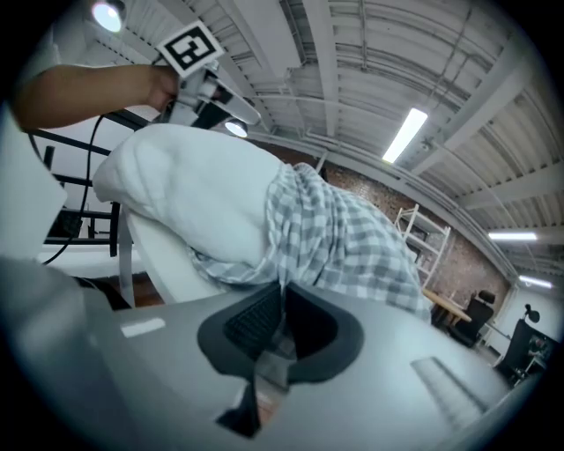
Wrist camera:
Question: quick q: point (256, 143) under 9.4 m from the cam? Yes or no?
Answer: Yes

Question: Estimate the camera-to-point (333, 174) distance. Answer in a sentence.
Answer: The depth of point (333, 174) is 2.96 m.

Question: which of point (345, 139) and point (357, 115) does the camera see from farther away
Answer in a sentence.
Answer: As for point (345, 139) and point (357, 115), the farther away is point (345, 139).

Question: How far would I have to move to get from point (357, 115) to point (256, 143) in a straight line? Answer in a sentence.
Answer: The real-world distance between point (357, 115) and point (256, 143) is approximately 2.94 m.

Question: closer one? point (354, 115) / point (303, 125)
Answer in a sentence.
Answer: Looking at point (354, 115) and point (303, 125), what sits nearer the lens is point (354, 115).

